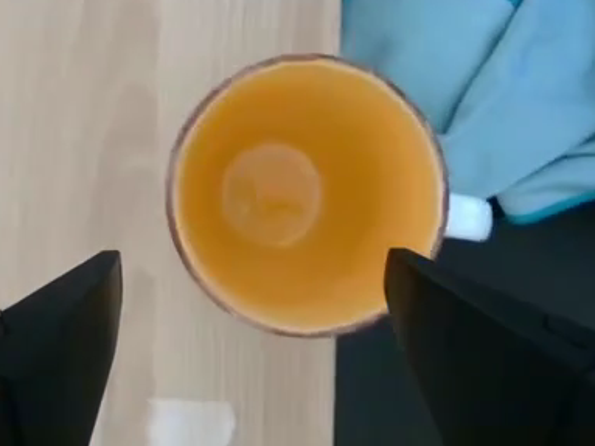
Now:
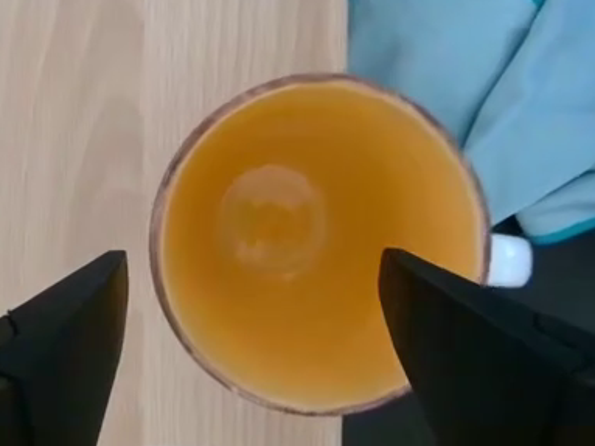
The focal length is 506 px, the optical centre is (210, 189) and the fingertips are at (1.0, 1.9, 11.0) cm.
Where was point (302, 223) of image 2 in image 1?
[299, 195]
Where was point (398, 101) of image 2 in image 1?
[373, 78]
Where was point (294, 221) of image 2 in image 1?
[292, 194]
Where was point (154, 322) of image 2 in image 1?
[167, 281]
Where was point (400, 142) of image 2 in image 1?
[376, 117]
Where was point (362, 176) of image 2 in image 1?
[347, 148]
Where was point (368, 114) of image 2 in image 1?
[349, 91]
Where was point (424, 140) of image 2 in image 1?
[397, 115]
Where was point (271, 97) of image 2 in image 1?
[263, 74]
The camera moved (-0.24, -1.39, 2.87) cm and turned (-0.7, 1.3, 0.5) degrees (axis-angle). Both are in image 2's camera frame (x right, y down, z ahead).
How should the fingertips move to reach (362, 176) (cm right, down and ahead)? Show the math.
Match in image 1: (347, 148)
Lens distortion: small
Corrected for the turn = (347, 148) rotated by (0.7, -1.3, -0.5) degrees = (335, 141)
Disparity in y = 141 − 176 = -35 px
Pixels from centre = 141 − 189 = -48 px
Depth = (focal length × move down − pixels from centre × move ahead) / disparity = (506 × (-1.39) − (-48) × 2.87) / (-35) = (-703.34 − (-137.76)) / (-35) = -565.58 / (-35) = 16.2 cm
Right of the camera = (x − centre x) × depth / focal length = (362 − 210) × 16.2 / 506 = 4.9 cm
Down from the camera = (y − centre y) × depth / focal length = (176 − 189) × 16.2 / 506 = -0.4 cm
From the fingertips = (right, down, depth) − fingertips = (4.9, -0.4, 16.2) − (1.0, 1.9, 11.0) = (3.9, -2.3, 5.2) cm
Between the fingers? no
